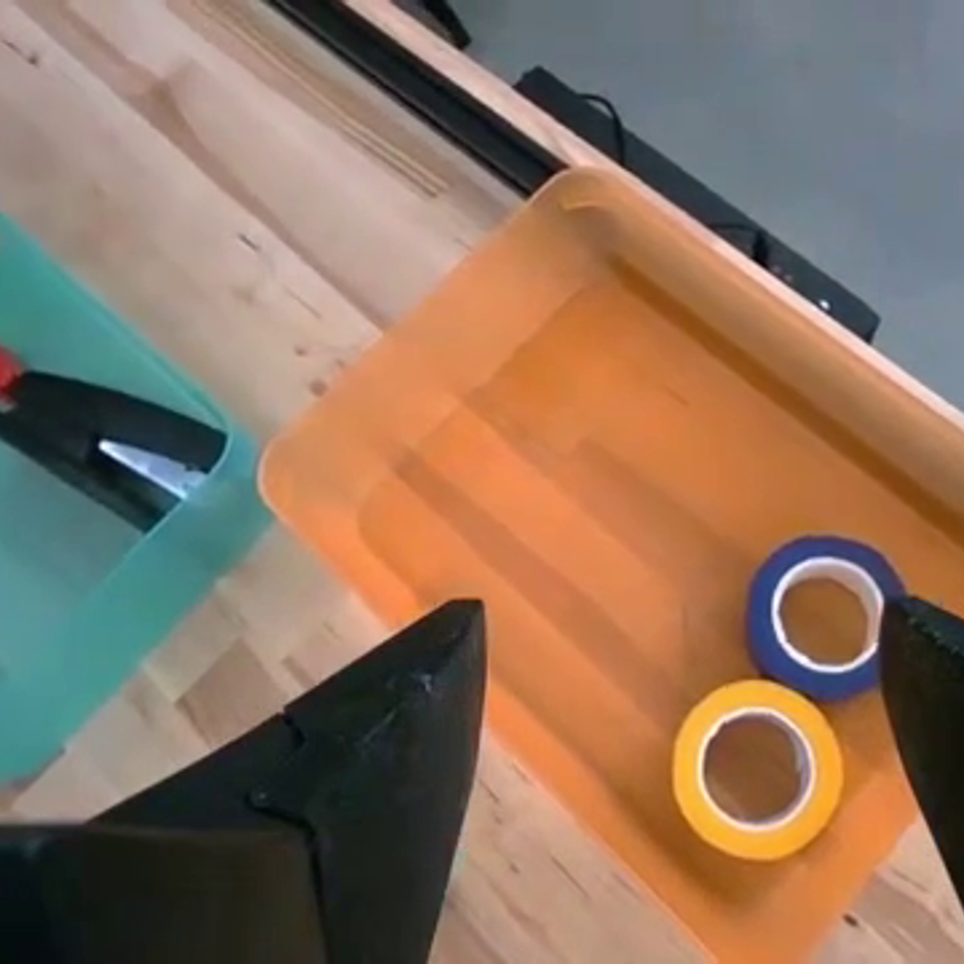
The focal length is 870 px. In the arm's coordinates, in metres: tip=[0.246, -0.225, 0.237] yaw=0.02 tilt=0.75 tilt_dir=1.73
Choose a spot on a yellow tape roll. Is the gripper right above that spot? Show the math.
Yellow tape roll: pixel (748, 700)
Where the gripper would land: (720, 766)
Gap right in the image ≈ 0.010 m
Gap up in the image ≈ 0.021 m
Image right, in the arm's axes = (cos(yaw), sin(yaw)) = (cos(0.02), sin(0.02)) = (1.000, 0.020)
Image up, in the arm's axes = (-sin(yaw), cos(yaw)) = (-0.020, 1.000)
Move = gap right × image right + gap up × image up = 0.010 × (1.000, 0.020) + 0.021 × (-0.020, 1.000) = (0.010, 0.021) m
Target = tip + move = (0.246, -0.225) + (0.010, 0.021) = (0.256, -0.204) m
Distance to move = √(0.010² + 0.021²) = 0.023 m
Lined up (within 0.02 m)? 0.023 ≥ 0.02, so no
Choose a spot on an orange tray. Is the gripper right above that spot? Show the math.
Orange tray: pixel (606, 424)
Where the gripper would land: (720, 766)
Gap right in the image ≈ -0.044 m
Gap up in the image ≈ 0.144 m
Image right, in the arm's axes = (cos(yaw), sin(yaw)) = (cos(0.02), sin(0.02)) = (1.000, 0.020)
Image up, in the arm's axes = (-sin(yaw), cos(yaw)) = (-0.020, 1.000)
Move = gap right × image right + gap up × image up = -0.044 × (1.000, 0.020) + 0.144 × (-0.020, 1.000) = (-0.047, 0.143) m
Target = tip + move = (0.246, -0.225) + (-0.047, 0.143) = (0.199, -0.082) m
Distance to move = √((-0.047)² + 0.143²) = 0.151 m
Lined up (within 0.02 m)? 0.151 ≥ 0.02, so no
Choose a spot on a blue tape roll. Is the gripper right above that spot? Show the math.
Blue tape roll: pixel (820, 558)
Where the gripper would land: (720, 766)
Gap right in the image ≈ 0.042 m
Gap up in the image ≈ 0.075 m
Image right, in the arm's axes = (cos(yaw), sin(yaw)) = (cos(0.02), sin(0.02)) = (1.000, 0.020)
Image up, in the arm's axes = (-sin(yaw), cos(yaw)) = (-0.020, 1.000)
Move = gap right × image right + gap up × image up = 0.042 × (1.000, 0.020) + 0.075 × (-0.020, 1.000) = (0.041, 0.076) m
Target = tip + move = (0.246, -0.225) + (0.041, 0.076) = (0.287, -0.149) m
Distance to move = √(0.041² + 0.076²) = 0.086 m
Lined up (within 0.02 m)? 0.086 ≥ 0.02, so no
